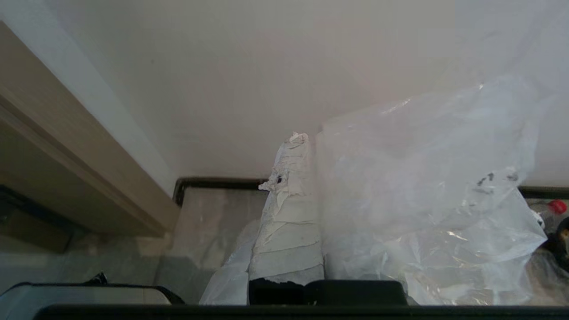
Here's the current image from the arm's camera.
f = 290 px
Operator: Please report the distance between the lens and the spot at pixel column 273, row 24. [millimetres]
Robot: 394 mm
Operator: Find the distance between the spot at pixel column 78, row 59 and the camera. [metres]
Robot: 0.434 m
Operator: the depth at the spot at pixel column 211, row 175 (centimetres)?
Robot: 78.7 cm
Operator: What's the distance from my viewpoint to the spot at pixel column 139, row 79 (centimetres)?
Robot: 49.4 cm
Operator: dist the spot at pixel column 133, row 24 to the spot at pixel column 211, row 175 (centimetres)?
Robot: 44.7 cm
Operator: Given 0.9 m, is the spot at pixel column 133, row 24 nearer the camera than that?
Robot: Yes
